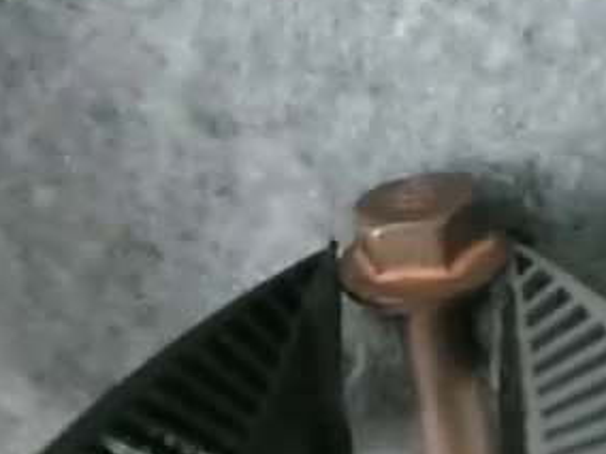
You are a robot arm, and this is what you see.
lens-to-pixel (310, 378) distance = 4.4 in
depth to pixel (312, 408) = 4.6 in
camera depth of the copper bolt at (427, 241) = 4.2 in
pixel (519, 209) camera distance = 4.3 in
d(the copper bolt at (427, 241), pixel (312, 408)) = 1.0 in
